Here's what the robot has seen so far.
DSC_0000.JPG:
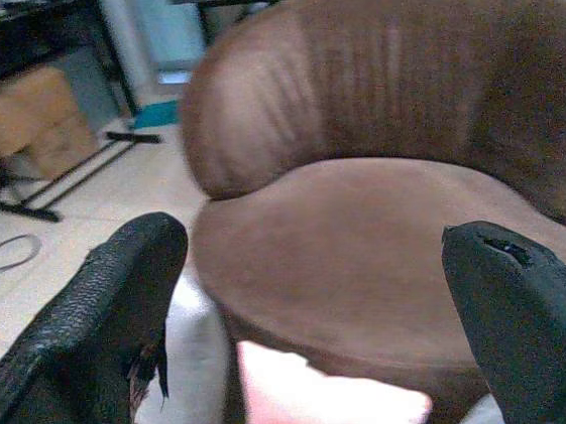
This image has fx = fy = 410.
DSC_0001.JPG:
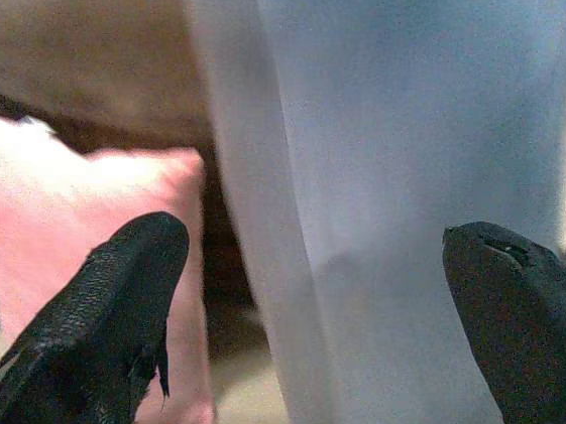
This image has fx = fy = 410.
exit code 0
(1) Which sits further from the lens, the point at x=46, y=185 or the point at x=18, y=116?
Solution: The more distant is the point at x=18, y=116.
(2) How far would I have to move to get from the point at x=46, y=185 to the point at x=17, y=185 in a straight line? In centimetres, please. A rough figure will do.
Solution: Straight line: 4 cm.
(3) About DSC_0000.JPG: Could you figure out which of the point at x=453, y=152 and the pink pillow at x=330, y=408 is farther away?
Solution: Looks like the point at x=453, y=152.
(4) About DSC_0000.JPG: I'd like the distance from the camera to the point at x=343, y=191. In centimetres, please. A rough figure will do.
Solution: Somewhere near 82 cm.
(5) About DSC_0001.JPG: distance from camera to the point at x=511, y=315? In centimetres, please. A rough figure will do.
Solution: Approximately 7 cm.
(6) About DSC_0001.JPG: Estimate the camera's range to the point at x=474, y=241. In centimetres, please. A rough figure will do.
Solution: It's 9 cm away.
